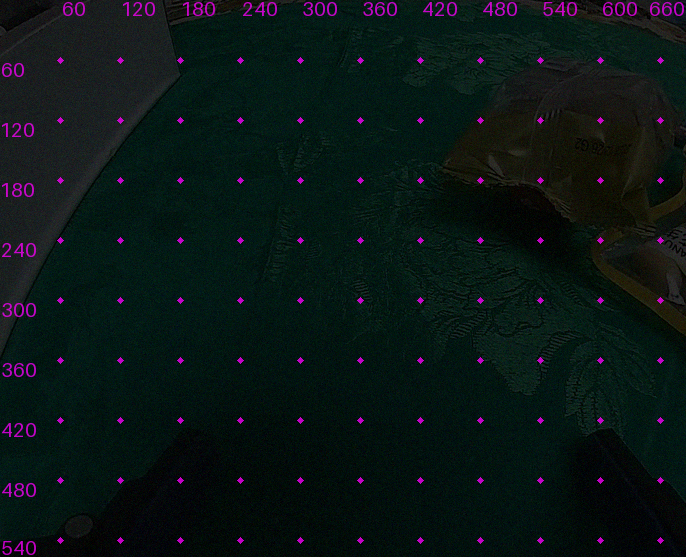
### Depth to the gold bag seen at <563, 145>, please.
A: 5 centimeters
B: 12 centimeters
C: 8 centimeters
B

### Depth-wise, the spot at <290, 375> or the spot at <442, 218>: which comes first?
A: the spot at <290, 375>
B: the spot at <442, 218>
A

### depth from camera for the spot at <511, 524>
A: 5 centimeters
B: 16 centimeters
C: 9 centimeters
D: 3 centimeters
C

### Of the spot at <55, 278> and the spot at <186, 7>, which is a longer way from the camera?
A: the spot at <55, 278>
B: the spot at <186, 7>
B

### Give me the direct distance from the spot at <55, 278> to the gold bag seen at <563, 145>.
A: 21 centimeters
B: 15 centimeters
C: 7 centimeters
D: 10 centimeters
A

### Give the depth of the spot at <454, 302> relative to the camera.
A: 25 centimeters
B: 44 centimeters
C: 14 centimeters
C

